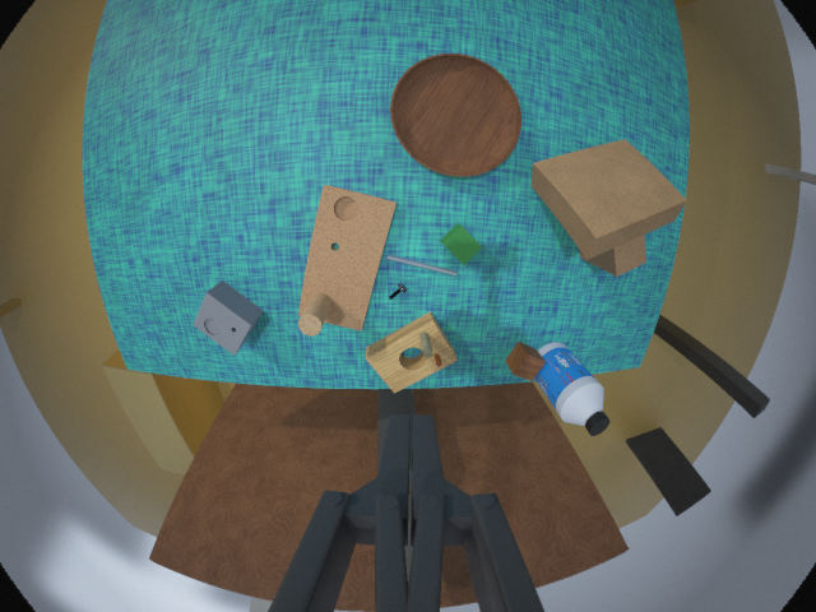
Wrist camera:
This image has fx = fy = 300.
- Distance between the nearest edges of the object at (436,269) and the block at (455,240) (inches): 0.5
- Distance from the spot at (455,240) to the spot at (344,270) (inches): 5.1
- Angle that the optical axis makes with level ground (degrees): 66
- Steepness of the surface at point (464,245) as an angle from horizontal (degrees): 0
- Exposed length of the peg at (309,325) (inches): 2.4
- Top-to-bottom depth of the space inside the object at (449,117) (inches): 0.5
